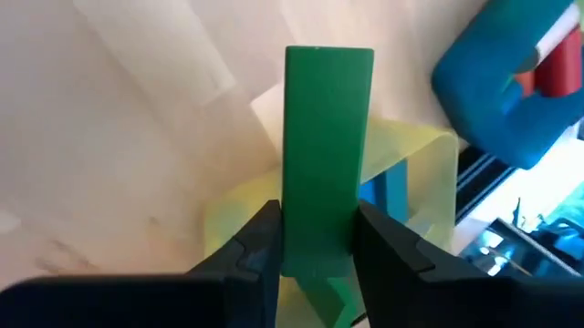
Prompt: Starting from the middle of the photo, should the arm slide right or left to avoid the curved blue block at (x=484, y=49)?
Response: left

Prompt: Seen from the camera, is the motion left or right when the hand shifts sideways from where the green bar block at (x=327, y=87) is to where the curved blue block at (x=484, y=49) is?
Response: right

